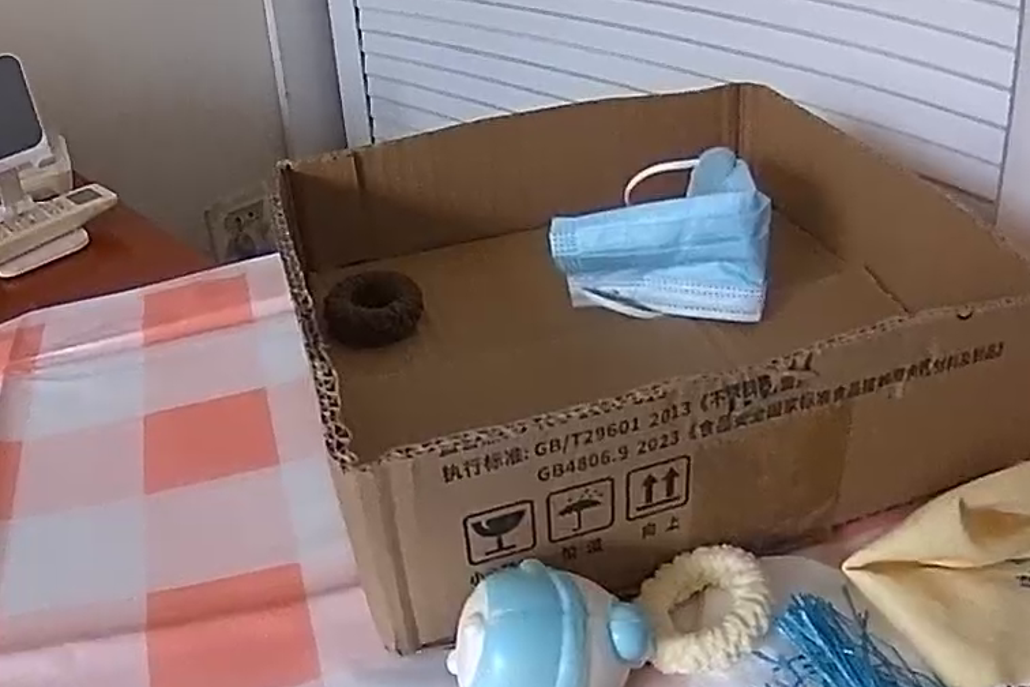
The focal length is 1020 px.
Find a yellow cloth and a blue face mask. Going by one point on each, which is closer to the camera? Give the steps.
Yellow cloth: pixel (1010, 570), depth ≈ 27.7 cm
Blue face mask: pixel (669, 256), depth ≈ 37.8 cm
Compare the depths: 27.7 < 37.8
Closer to the camera: yellow cloth
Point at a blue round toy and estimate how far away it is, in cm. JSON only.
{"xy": [533, 665], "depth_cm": 25.3}
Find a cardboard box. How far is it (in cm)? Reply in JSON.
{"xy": [710, 447], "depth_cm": 27.9}
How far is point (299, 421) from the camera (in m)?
0.407
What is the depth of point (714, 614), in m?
0.283
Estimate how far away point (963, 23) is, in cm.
48.5
